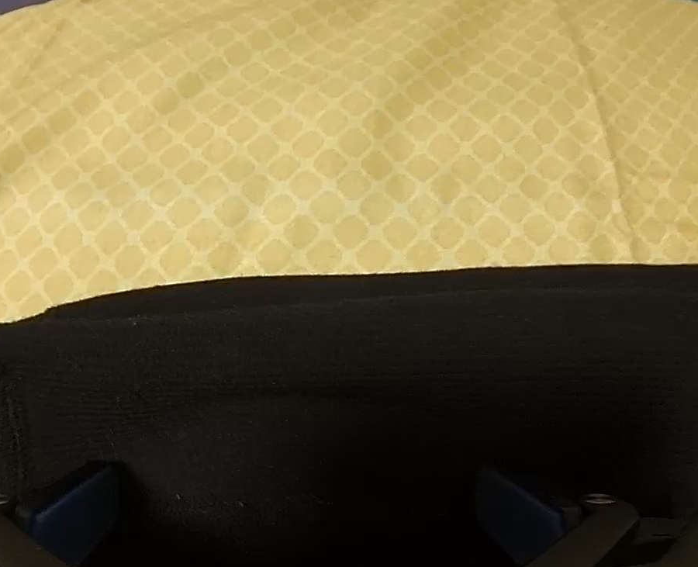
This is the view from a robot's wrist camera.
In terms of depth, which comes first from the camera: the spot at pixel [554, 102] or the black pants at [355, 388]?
the black pants at [355, 388]
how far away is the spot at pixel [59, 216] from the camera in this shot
~0.187 m
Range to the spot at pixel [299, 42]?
~0.228 m
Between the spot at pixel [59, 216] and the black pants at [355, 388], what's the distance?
~0.126 m
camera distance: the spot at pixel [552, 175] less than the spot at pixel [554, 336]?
nope
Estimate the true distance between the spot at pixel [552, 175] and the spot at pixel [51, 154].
~0.189 m
